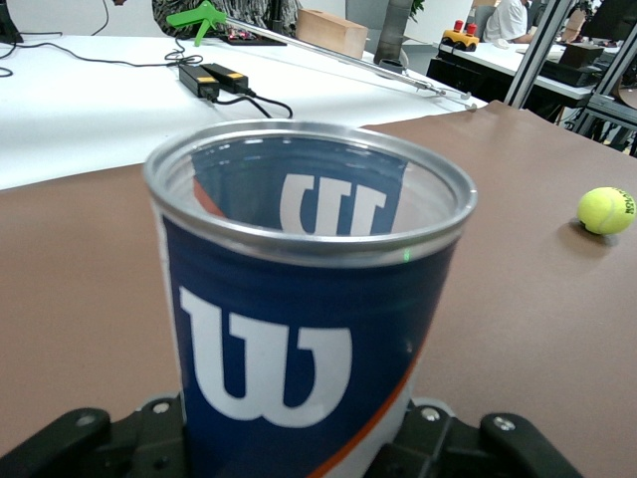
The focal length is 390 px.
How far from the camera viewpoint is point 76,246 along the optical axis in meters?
0.357

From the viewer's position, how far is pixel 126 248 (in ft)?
1.198

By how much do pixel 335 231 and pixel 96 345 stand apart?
236mm

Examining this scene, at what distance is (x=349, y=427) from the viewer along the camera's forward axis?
0.093 m

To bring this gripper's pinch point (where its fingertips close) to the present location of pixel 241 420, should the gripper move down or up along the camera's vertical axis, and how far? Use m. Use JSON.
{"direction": "up", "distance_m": 0.020}

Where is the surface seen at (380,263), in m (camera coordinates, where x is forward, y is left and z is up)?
(0.077, -0.012, -0.004)

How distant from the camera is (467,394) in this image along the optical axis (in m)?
0.302

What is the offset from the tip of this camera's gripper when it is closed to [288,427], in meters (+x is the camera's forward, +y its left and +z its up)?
(-0.075, -0.003, 0.019)

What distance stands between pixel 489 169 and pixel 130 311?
1.916 feet

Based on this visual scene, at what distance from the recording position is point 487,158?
0.691m

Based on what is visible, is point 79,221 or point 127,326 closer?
point 127,326

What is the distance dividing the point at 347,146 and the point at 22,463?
126 mm

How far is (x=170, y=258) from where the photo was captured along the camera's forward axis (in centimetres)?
8.5

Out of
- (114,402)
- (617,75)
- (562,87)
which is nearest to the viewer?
(114,402)

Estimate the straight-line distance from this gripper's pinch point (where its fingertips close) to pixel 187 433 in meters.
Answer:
0.067

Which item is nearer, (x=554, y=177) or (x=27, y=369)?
(x=27, y=369)

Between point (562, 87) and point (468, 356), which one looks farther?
point (562, 87)

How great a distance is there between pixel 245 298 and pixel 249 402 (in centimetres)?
2.8

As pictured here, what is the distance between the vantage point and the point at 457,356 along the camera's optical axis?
330 millimetres

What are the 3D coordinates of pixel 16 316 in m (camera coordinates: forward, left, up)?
(0.290, 0.231, -0.055)

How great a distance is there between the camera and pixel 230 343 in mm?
84

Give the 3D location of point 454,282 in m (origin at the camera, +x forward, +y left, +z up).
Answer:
(0.406, -0.140, -0.041)

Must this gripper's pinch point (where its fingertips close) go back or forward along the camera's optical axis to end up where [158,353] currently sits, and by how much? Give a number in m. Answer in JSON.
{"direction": "forward", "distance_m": 0.122}

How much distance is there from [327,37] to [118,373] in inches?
44.11

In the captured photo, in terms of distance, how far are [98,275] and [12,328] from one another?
0.232ft

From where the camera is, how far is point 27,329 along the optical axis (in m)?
0.283

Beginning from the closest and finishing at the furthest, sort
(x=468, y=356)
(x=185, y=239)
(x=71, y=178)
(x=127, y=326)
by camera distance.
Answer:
(x=185, y=239), (x=127, y=326), (x=468, y=356), (x=71, y=178)
